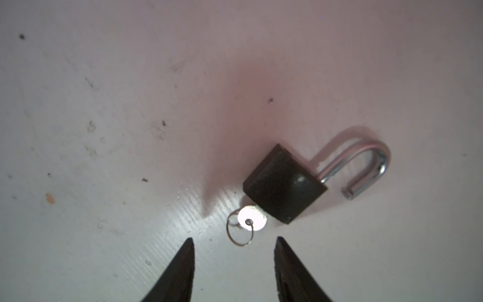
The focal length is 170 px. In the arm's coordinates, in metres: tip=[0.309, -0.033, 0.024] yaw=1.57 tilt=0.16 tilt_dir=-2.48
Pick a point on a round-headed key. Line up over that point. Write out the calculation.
Round-headed key: pixel (252, 218)
Spot straight below the gripper: (232, 227)
Gap right in the image: about 0.012 m
Gap up in the image: about 0.009 m
Image right, in the arm's axes = (cos(yaw), sin(yaw)) = (cos(1.57), sin(1.57)) = (0.001, 1.000)
Image up, in the arm's axes = (-sin(yaw), cos(yaw)) = (-1.000, 0.001)
Move = gap right * image right + gap up * image up = 0.012 * (0.001, 1.000) + 0.009 * (-1.000, 0.001) = (-0.009, 0.012) m
New position = tip + move = (0.309, -0.033) + (-0.009, 0.012) = (0.300, -0.021) m
Distance to move = sqrt((-0.009)^2 + 0.012^2) = 0.015 m
Lined up already (within 0.02 m)? 0.015 < 0.02, so yes
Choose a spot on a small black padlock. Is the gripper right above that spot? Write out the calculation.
Small black padlock: pixel (284, 184)
Spot straight below the gripper: (232, 227)
Gap right in the image: about 0.027 m
Gap up in the image: about 0.037 m
Image right, in the arm's axes = (cos(yaw), sin(yaw)) = (cos(1.57), sin(1.57)) = (0.001, 1.000)
Image up, in the arm's axes = (-sin(yaw), cos(yaw)) = (-1.000, 0.001)
Move = gap right * image right + gap up * image up = 0.027 * (0.001, 1.000) + 0.037 * (-1.000, 0.001) = (-0.037, 0.027) m
New position = tip + move = (0.309, -0.033) + (-0.037, 0.027) = (0.272, -0.006) m
Distance to move = sqrt((-0.037)^2 + 0.027^2) = 0.046 m
Lined up (within 0.02 m)? 0.046 >= 0.02, so no
